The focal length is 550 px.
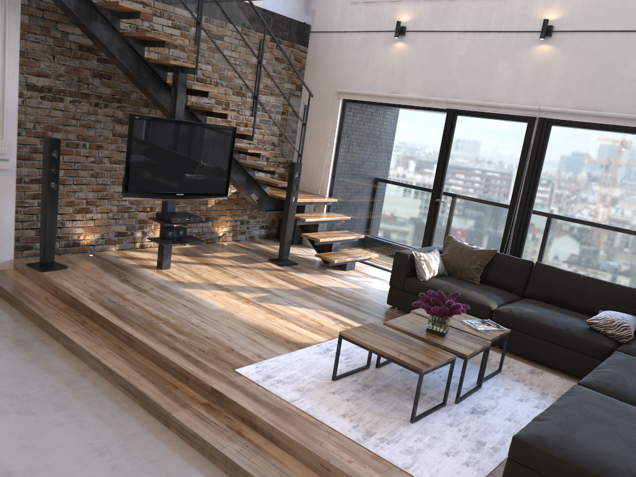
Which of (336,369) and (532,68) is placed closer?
(336,369)

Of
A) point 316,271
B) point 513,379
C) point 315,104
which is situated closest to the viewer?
point 513,379

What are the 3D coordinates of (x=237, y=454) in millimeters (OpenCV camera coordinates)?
(-426, 1097, 2914)

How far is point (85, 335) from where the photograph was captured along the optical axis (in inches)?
161

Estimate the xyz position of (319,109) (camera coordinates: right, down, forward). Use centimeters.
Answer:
(2, -186, 743)

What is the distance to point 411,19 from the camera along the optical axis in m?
6.43

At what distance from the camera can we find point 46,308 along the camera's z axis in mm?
4456

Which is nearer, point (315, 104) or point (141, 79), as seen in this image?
point (141, 79)

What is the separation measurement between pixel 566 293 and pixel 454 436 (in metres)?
2.39

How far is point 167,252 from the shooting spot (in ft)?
18.4

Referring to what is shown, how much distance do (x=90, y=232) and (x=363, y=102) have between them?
11.9 feet

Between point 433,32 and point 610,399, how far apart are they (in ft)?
14.9

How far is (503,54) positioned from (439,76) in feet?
2.46

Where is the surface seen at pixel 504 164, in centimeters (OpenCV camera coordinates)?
(200, -89, 591)

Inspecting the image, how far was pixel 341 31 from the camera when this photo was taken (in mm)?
7082

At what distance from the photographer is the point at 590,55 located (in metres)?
5.21

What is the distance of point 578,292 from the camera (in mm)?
4926

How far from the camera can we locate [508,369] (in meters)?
4.32

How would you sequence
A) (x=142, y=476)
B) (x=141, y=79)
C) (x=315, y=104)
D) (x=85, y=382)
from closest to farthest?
(x=142, y=476)
(x=85, y=382)
(x=141, y=79)
(x=315, y=104)

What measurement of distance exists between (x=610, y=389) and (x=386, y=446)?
57.0 inches

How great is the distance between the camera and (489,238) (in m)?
6.07

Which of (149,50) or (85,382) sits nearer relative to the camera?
(85,382)

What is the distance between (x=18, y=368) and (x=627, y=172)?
533 centimetres
